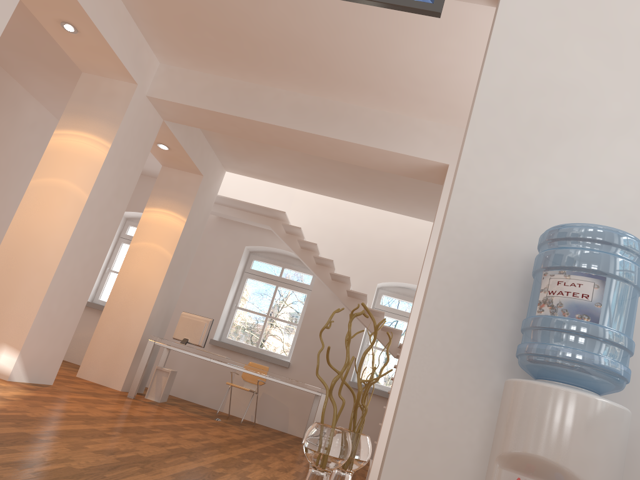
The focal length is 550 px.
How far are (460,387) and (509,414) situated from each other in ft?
1.21

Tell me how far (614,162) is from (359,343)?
257 inches

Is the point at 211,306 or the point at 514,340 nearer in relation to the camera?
the point at 514,340

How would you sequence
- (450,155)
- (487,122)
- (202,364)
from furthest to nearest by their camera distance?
(202,364)
(450,155)
(487,122)

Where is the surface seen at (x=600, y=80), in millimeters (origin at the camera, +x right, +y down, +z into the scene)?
(1313, -748, 2596)

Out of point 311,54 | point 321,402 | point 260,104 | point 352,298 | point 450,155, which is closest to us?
point 311,54

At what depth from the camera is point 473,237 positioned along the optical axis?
2427mm

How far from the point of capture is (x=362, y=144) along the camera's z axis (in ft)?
17.4

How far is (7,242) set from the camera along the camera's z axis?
16.9 feet

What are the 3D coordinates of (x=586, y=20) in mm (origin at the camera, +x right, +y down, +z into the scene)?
(1298, -1066, 2698)

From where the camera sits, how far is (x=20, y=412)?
356cm

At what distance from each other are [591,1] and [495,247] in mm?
1376

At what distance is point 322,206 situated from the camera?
370 inches

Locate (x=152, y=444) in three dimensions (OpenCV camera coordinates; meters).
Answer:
(-1.17, 1.43, 3.87)

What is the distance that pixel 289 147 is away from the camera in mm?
5878

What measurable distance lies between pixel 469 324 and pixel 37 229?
434 cm

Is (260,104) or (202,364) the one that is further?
(202,364)

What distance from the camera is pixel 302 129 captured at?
17.8ft

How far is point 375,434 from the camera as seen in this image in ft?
27.0

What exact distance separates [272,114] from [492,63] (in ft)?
10.3

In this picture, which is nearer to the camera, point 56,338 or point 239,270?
point 56,338

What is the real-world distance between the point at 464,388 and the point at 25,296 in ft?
13.8

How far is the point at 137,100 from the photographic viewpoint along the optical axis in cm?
558
